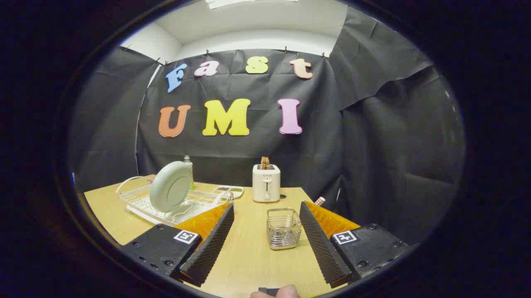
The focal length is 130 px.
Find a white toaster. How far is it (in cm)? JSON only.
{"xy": [266, 182], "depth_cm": 54.8}
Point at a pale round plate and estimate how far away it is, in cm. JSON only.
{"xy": [170, 186], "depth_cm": 27.2}
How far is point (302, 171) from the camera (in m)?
0.95
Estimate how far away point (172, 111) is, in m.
0.84
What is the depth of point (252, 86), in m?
0.94
